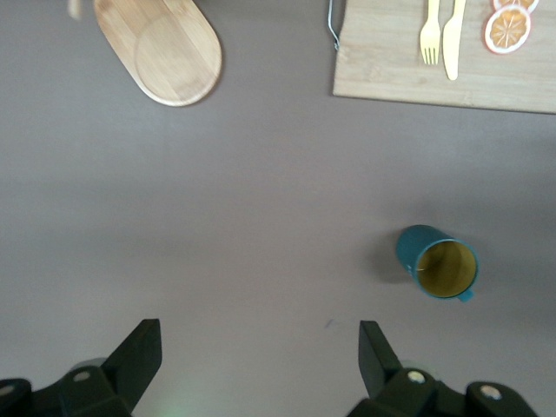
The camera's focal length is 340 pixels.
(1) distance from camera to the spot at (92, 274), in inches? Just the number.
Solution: 22.4
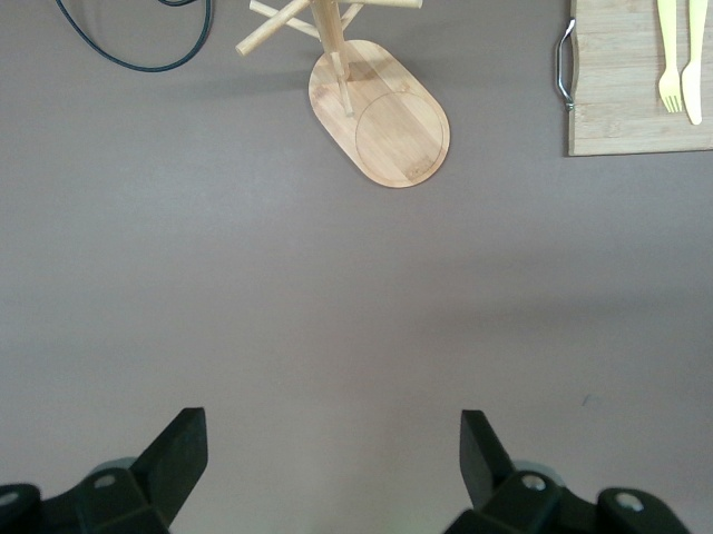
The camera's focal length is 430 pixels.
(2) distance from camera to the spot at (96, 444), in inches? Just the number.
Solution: 26.6
